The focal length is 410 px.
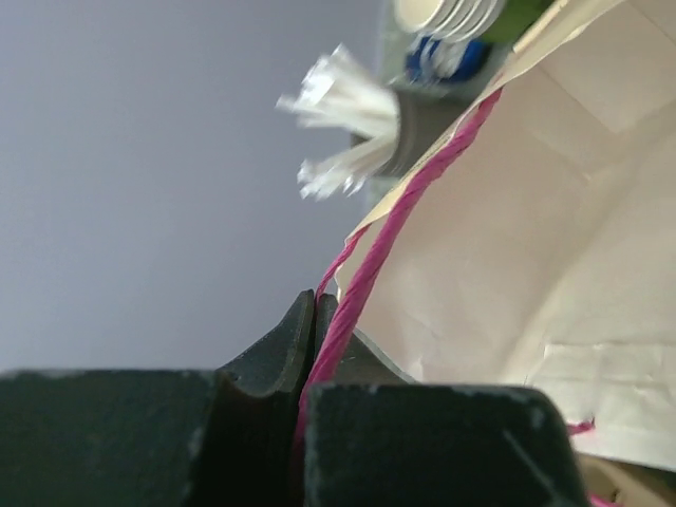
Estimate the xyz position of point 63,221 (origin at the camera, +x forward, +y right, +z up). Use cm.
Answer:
(56.5, -37.7, 4.8)

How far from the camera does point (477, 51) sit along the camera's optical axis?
48.7cm

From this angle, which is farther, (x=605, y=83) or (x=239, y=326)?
(x=239, y=326)

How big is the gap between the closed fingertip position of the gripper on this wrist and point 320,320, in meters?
0.03

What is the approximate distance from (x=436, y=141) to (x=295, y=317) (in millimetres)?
389

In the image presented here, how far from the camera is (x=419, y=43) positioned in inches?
22.02

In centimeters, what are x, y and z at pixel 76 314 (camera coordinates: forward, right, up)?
(59.0, -37.5, -8.4)

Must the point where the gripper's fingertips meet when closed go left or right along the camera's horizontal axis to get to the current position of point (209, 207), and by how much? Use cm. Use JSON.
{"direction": "left", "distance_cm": 19.5}

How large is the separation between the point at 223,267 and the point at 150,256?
113mm

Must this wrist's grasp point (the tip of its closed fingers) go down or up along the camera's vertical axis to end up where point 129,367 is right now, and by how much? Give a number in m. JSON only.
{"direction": "down", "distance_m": 0.154}

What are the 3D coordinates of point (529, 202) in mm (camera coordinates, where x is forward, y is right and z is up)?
(282, 132, 37)

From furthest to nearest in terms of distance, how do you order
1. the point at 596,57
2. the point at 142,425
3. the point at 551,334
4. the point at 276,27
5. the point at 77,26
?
1. the point at 276,27
2. the point at 77,26
3. the point at 551,334
4. the point at 596,57
5. the point at 142,425

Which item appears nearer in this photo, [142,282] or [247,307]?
[142,282]

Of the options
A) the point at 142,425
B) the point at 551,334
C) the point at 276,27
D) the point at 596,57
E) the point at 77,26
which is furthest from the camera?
the point at 276,27

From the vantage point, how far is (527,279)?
0.952 ft

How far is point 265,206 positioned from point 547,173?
0.50 metres

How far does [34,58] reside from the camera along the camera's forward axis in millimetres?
521

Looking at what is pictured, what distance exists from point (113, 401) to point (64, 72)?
65.8cm

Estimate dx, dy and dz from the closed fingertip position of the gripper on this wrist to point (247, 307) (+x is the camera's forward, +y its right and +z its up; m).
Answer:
(0.565, -0.148, -0.072)

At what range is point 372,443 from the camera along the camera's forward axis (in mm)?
31

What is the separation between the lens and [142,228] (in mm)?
612

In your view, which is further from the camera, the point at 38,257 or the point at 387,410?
the point at 38,257

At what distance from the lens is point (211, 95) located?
2.056ft

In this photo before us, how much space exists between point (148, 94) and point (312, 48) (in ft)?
0.91

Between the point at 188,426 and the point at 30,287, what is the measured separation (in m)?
0.67

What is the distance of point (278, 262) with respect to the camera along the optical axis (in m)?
0.73

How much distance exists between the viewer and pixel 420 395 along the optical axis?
33mm
